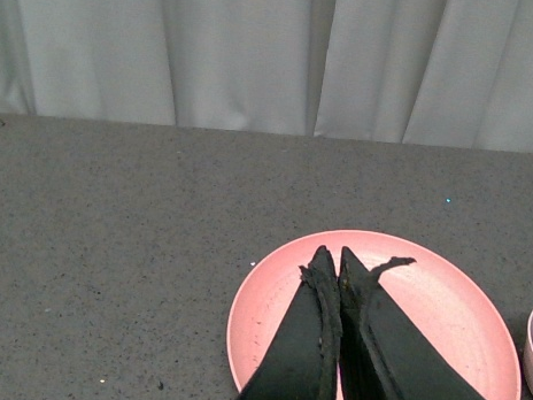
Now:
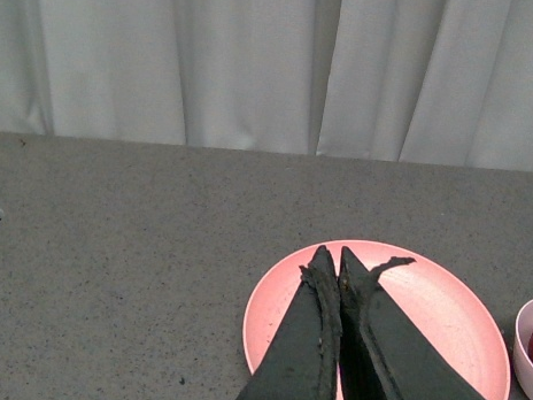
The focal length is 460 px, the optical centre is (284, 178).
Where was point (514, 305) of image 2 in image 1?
[524, 301]
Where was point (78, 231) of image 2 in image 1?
[56, 219]
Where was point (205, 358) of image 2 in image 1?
[186, 360]
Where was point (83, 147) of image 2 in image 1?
[66, 128]
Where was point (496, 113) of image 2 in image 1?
[508, 91]
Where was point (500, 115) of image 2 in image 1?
[512, 93]
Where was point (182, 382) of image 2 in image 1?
[160, 387]
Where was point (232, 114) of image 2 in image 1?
[224, 92]
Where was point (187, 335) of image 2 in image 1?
[168, 334]
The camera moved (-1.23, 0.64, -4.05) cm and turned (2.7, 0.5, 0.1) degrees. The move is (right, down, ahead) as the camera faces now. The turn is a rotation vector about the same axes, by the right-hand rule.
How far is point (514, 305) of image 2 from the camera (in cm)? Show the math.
Match in image 1: (524, 301)
Lens distortion: small
Without the rotation = (524, 301) rotated by (-2.7, -0.5, -0.1) degrees = (522, 324)
Disparity in y = 324 − 305 = 19 px
Pixels from centre = 324 − 178 = 146 px
Depth = (focal length × move down − pixels from centre × move ahead) ÷ disparity = (460 × 0.64 − 146 × (-4.05)) ÷ 19 = (294.4 − (-591.3)) ÷ 19 = 885.7 ÷ 19 = 46.6 cm
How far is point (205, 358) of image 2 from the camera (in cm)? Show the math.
Match in image 1: (186, 360)
Lens distortion: small
Without the rotation = (186, 360) rotated by (-2.7, -0.5, -0.1) degrees = (180, 386)
Disparity in y = 386 − 358 = 28 px
Pixels from centre = 386 − 178 = 208 px
Depth = (focal length × move down − pixels from centre × move ahead) ÷ disparity = (460 × 0.64 − 208 × (-4.05)) ÷ 28 = (294.4 − (-842.4)) ÷ 28 = 1136.8 ÷ 28 = 40.6 cm
